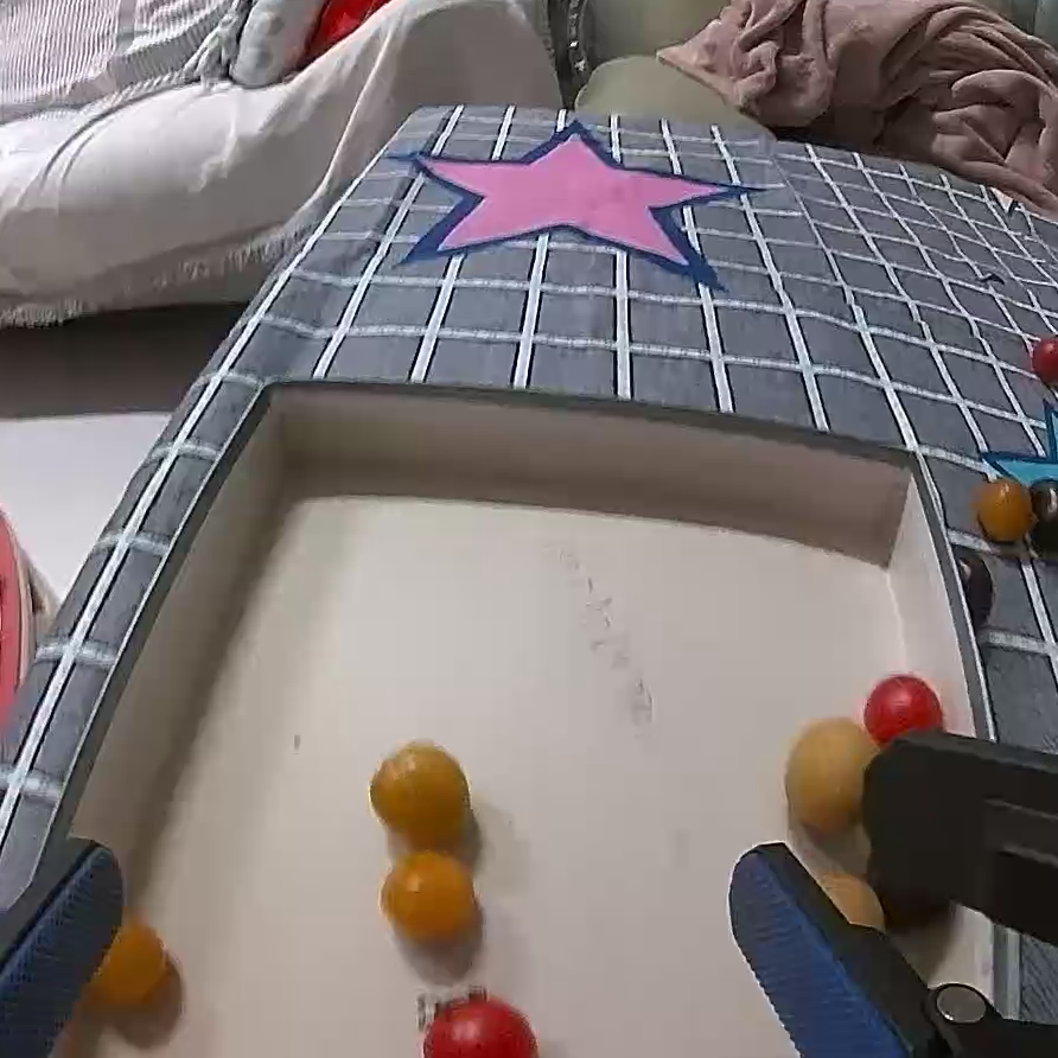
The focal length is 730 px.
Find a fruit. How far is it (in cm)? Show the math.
Location: (422, 795)
Opposite edges: (369, 798), (470, 798)
Apparent size = 470 − 369 = 101 px
Physical size ≈ 2.2 cm
Depth = focal length × physical size / apparent size = 730 × 2.2 / 101 = 15.9 cm
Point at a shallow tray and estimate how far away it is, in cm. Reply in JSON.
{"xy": [571, 443], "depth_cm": 21.1}
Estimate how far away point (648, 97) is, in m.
0.626
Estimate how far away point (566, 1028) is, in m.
0.140
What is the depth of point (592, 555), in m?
0.209
